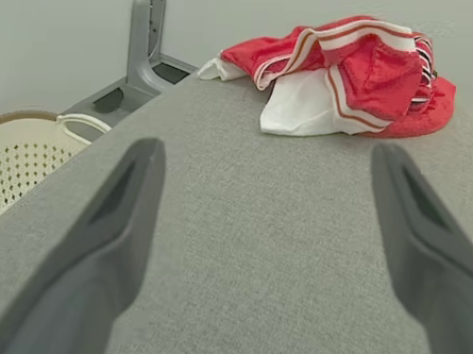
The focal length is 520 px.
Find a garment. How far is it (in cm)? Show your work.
Position in the image: (348, 67)
Edge pixels: (326, 133), (327, 25)
Apparent span = √((327 − 326)² + (133 − 25)²) = 108 px
Actual span ≈ 9.2 cm
Distance from the camera = focal length × actual span / apparent span = 520 × 9.2 / 108 = 44.3 cm
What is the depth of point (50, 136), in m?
0.760
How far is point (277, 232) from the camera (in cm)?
34.0
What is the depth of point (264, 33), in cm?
104.0
